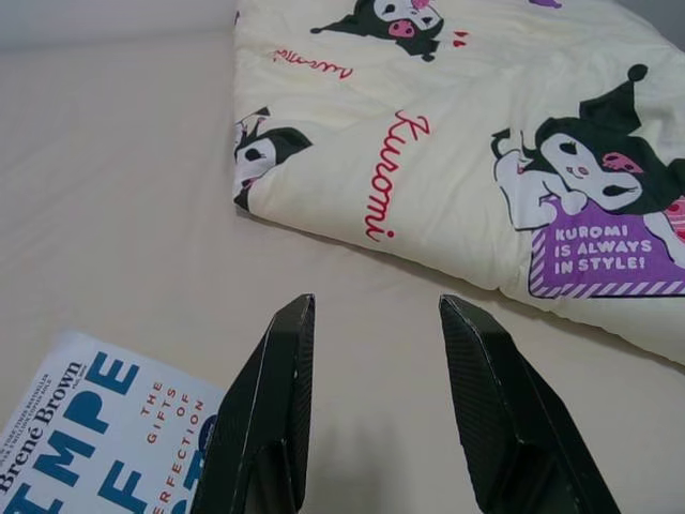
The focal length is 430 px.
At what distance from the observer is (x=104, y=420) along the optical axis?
0.34 metres

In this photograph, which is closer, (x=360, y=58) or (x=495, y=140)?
(x=495, y=140)

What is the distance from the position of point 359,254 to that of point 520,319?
17.6 centimetres

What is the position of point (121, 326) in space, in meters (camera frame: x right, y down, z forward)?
(-0.224, 0.071, 0.427)

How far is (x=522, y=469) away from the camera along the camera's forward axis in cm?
7.0

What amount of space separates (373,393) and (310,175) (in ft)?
0.74

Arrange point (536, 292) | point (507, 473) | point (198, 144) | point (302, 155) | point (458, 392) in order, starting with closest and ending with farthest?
1. point (507, 473)
2. point (458, 392)
3. point (536, 292)
4. point (302, 155)
5. point (198, 144)

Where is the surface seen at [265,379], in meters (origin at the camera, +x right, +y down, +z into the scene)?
(-0.014, 0.022, 0.077)

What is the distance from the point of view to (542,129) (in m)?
0.44

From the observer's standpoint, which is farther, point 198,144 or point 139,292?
point 198,144

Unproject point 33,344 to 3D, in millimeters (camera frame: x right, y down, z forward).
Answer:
(-304, 87, 416)

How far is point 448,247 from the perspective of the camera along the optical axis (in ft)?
1.32

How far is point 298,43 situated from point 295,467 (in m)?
0.71

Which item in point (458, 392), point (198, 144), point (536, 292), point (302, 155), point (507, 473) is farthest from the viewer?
point (198, 144)

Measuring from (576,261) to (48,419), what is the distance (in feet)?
1.49

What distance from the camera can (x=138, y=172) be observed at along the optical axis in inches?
22.15

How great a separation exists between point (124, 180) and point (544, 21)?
2.210ft

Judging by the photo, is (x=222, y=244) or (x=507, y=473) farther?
(x=222, y=244)

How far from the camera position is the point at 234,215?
510 mm

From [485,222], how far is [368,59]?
0.37 metres

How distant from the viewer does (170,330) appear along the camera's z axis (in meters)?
0.42

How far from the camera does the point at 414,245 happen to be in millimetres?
418

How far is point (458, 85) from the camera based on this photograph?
0.50 m
